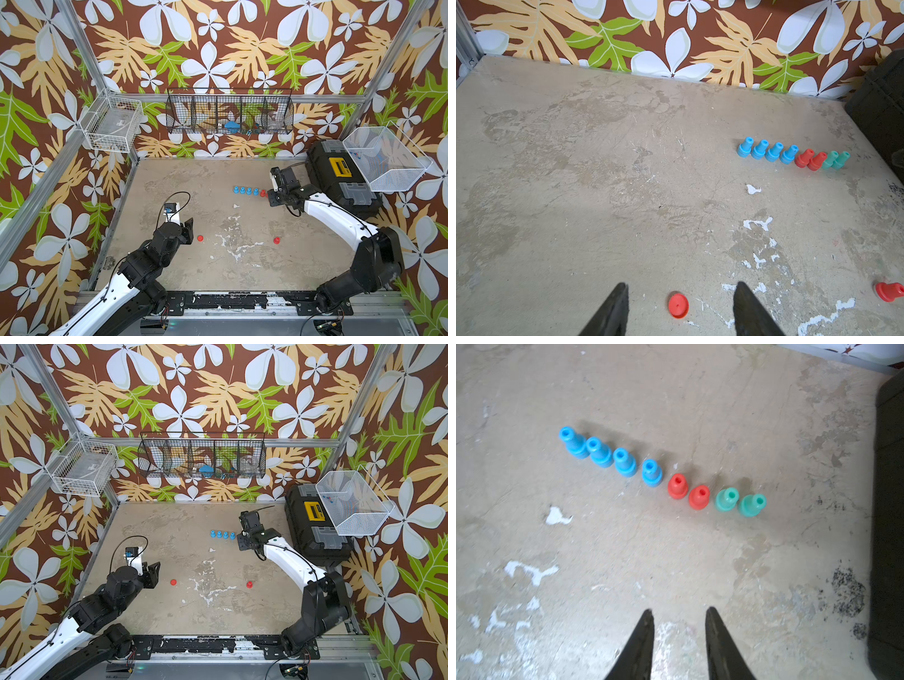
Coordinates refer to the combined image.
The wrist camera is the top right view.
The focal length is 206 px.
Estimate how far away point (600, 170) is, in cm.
35.6
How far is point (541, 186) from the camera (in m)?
0.319
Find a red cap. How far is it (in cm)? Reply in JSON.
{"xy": [679, 306], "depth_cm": 26.7}
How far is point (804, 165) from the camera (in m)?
0.457
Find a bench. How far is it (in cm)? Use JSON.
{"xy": [550, 203], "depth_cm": 30.8}
